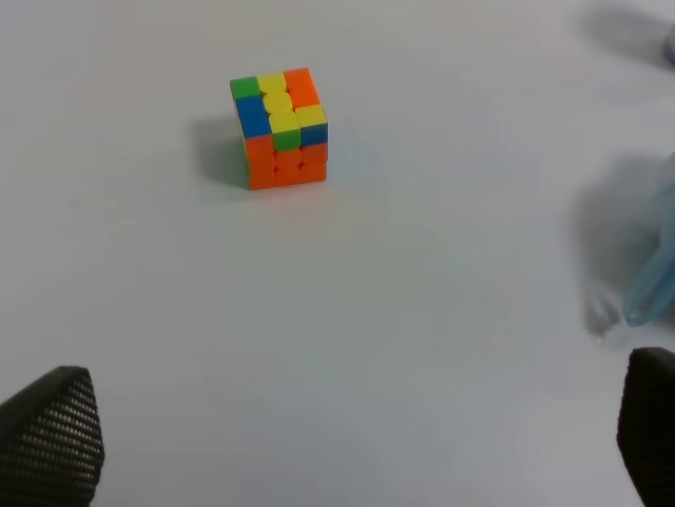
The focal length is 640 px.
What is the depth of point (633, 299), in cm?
39.7
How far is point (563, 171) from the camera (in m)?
0.472
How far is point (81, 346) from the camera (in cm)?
39.0
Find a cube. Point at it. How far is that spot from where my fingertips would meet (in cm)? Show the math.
Where the fingertips would meet: at (360, 404), depth ≈ 12.0 cm
Cube: at (282, 120), depth ≈ 41.9 cm
Forward = object depth - fingertip depth = 41.9 - 12.0 = 29.9 cm
Right of the fingertips ≈ -4.2 cm
Down from the fingertips ≈ -11.5 cm
Distance = √(forward² + right² + down²) = √(29.9² + (-4.2)² + (-11.5)²) = 32.3 cm
